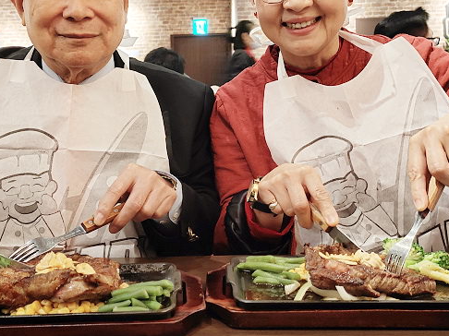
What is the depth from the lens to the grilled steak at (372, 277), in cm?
64.8
